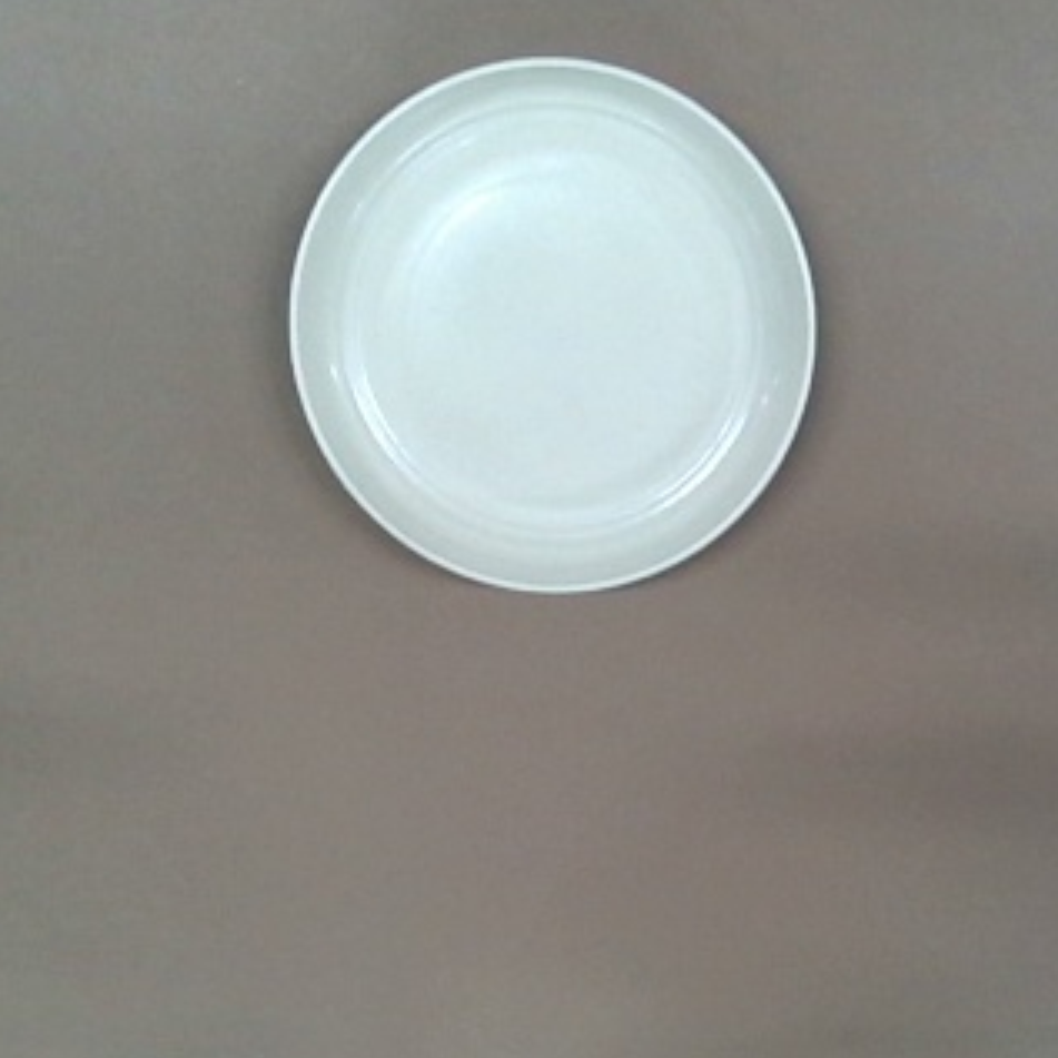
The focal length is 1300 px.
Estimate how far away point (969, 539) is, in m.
0.543
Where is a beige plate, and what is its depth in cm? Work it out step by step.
Position in the image: (552, 328)
Edges: (552, 58), (552, 592)
Apparent size = 592 - 58 = 534 px
Real size ≈ 20.0 cm
Distance = focal length · real size / apparent size = 1300 · 20.0 / 534 = 48.7 cm
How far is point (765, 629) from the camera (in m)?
0.552
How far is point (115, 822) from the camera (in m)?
0.570
